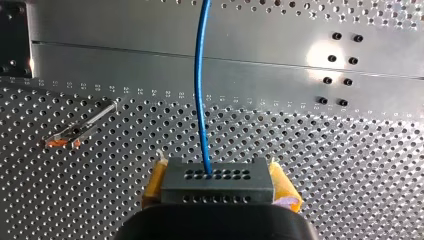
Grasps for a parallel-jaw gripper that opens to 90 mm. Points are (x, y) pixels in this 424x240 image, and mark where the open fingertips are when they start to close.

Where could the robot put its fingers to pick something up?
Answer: [[66, 110], [82, 154]]

